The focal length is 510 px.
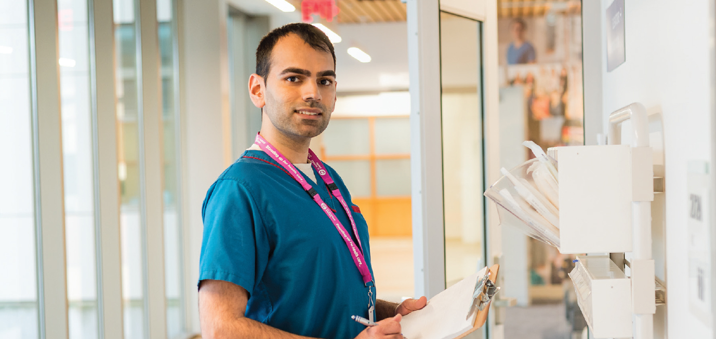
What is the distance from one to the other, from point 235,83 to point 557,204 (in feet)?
18.1

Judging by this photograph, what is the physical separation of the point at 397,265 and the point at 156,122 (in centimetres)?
492

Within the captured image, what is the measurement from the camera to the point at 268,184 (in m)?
1.22

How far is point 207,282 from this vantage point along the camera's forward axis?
111cm

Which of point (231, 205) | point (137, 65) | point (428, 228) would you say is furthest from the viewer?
point (137, 65)

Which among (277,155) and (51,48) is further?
(51,48)

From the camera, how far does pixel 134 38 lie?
4.42 metres

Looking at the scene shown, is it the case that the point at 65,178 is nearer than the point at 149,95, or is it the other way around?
the point at 65,178

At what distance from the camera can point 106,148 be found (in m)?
3.88

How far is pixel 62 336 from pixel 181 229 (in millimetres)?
1771

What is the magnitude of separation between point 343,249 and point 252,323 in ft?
1.02

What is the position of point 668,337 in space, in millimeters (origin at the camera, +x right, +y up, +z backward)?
(652, -352, -1079)

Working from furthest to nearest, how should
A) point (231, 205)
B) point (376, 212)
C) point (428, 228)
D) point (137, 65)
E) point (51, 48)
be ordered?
point (376, 212) → point (137, 65) → point (51, 48) → point (428, 228) → point (231, 205)

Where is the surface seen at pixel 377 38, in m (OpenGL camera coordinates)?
(0.34, 2.28, -8.94)

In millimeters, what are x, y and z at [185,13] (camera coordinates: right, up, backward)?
(-1715, 1552, -5110)

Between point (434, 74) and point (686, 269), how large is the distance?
4.04 feet

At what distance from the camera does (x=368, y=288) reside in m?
1.36

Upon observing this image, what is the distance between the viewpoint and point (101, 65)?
152 inches

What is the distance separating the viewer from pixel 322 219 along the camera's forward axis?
127 centimetres

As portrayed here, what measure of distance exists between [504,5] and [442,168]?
33.1 inches

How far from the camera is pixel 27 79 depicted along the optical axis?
3.19m

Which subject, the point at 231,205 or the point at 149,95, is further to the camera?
the point at 149,95

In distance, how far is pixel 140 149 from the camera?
445 centimetres
